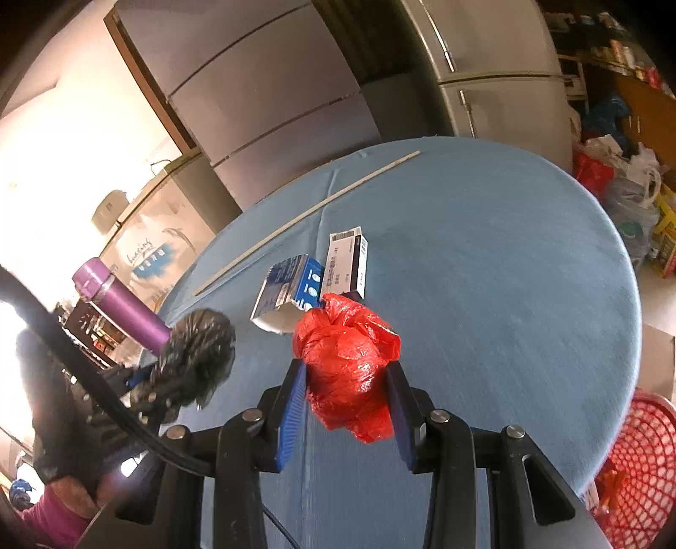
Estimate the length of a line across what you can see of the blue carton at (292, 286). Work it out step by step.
Physical size ≈ 9.8 cm
Opposite edges: (276, 333), (305, 254)
Size in the image = sqrt((305 - 276)^2 + (333 - 254)^2) = 84 px
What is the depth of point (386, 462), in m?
0.156
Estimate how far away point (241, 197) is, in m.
0.843
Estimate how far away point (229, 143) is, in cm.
68.8
